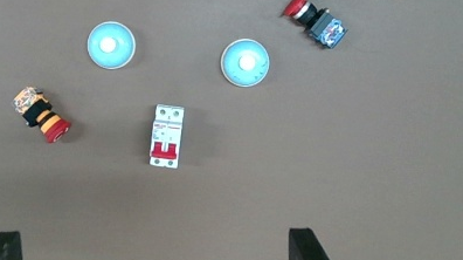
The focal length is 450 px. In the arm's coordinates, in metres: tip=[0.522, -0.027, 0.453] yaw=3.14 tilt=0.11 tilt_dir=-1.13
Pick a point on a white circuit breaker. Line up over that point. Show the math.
White circuit breaker: at (167, 123)
Spot straight below the gripper: (189, 110)
Gap right in the image ~ -0.026 m
Gap up in the image ~ -0.011 m
Image right, in the arm's axes = (cos(yaw), sin(yaw)) = (cos(3.14), sin(3.14)) = (-1.000, 0.002)
Image up, in the arm's axes = (-sin(yaw), cos(yaw)) = (-0.002, -1.000)
Move = gap right * image right + gap up * image up = -0.026 * (-1.000, 0.002) + (-0.011) * (-0.002, -1.000) = (0.026, 0.011) m
Target = tip + move = (0.522, -0.027) + (0.026, 0.011) = (0.548, -0.016) m
Distance to move = sqrt(0.026**2 + 0.011**2) = 0.028 m
Lined up to begin with (within 0.02 m)? 0.028 >= 0.02, so no
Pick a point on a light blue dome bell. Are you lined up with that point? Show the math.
Light blue dome bell: at (110, 45)
Spot straight below the gripper: (189, 110)
Gap right in the image ~ -0.099 m
Gap up in the image ~ 0.089 m
Image right, in the arm's axes = (cos(yaw), sin(yaw)) = (cos(3.14), sin(3.14)) = (-1.000, 0.002)
Image up, in the arm's axes = (-sin(yaw), cos(yaw)) = (-0.002, -1.000)
Move = gap right * image right + gap up * image up = -0.099 * (-1.000, 0.002) + 0.089 * (-0.002, -1.000) = (0.099, -0.089) m
Target = tip + move = (0.522, -0.027) + (0.099, -0.089) = (0.621, -0.116) m
Distance to move = sqrt(0.099**2 + (-0.089)**2) = 0.133 m
Lined up (within 0.02 m)? 0.133 >= 0.02, so no
